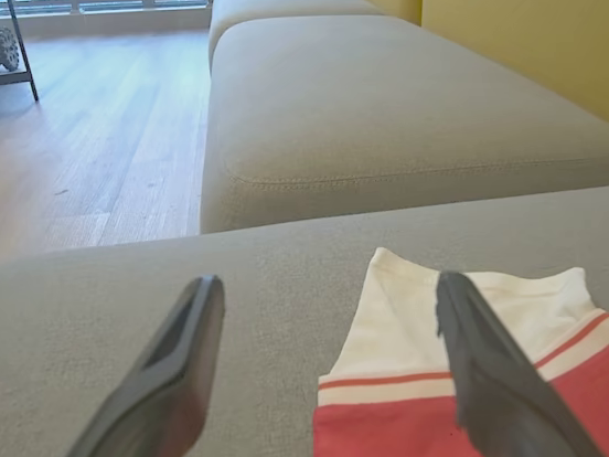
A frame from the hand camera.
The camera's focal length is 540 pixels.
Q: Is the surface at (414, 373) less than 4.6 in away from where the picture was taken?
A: Nope.
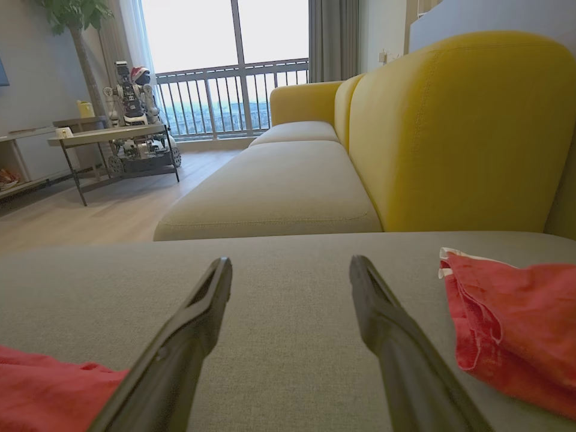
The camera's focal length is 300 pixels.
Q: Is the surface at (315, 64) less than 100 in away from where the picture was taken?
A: Nope.
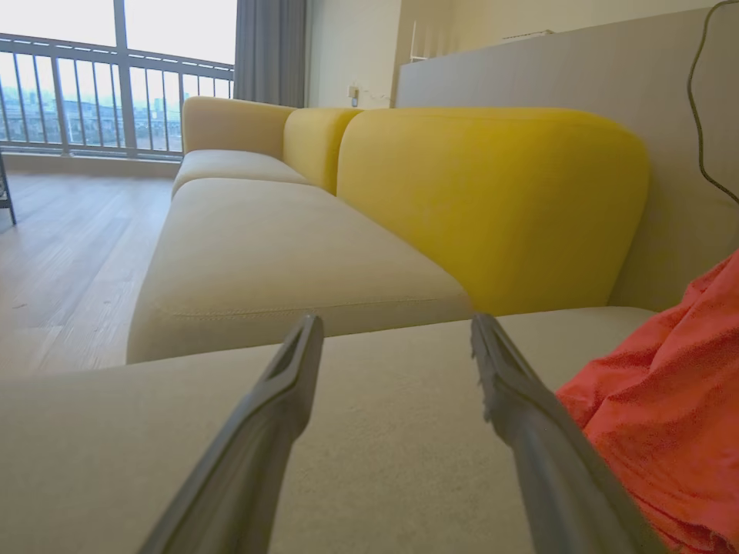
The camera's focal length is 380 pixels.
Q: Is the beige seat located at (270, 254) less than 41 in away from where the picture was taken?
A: Yep.
